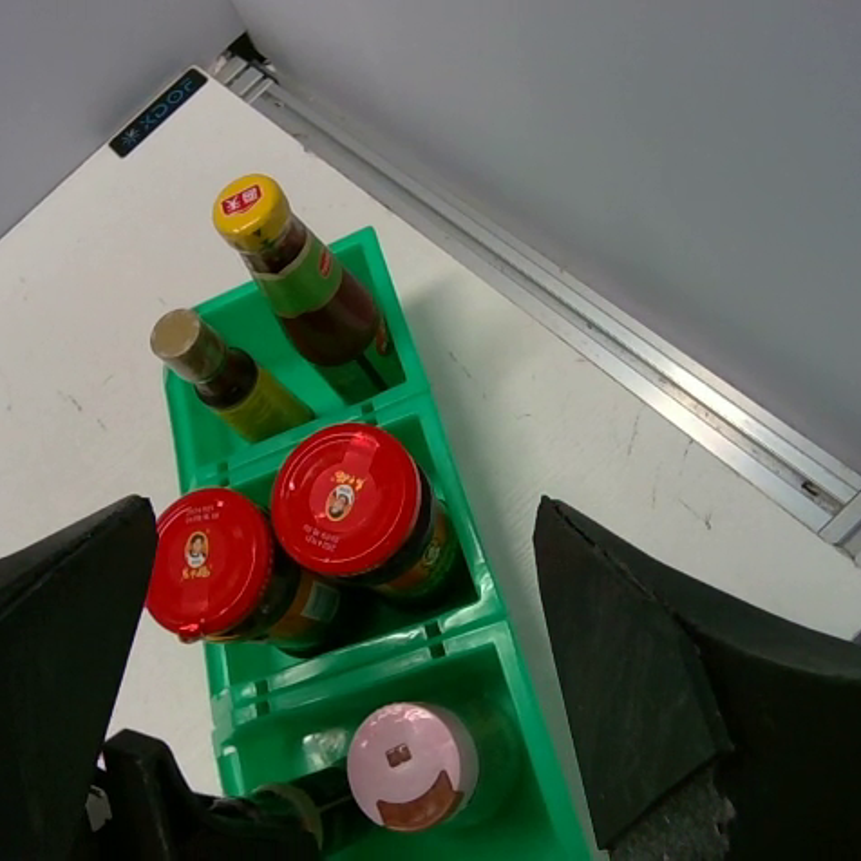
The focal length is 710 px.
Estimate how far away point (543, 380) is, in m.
0.439
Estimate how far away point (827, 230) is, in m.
0.292
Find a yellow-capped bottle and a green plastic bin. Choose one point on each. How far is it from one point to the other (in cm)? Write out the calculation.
Yellow-capped bottle: pixel (330, 317), depth ≈ 36.1 cm
Green plastic bin: pixel (286, 711), depth ≈ 33.5 cm
Offset in the image plane ≈ 19.2 cm
Depth offset = 36.1 − 33.5 = 2.6 cm
Distance = √(offset in the image plane² + depth offset²) = √(19.2² + 2.6²) = 19.4 cm
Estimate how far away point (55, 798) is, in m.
0.106
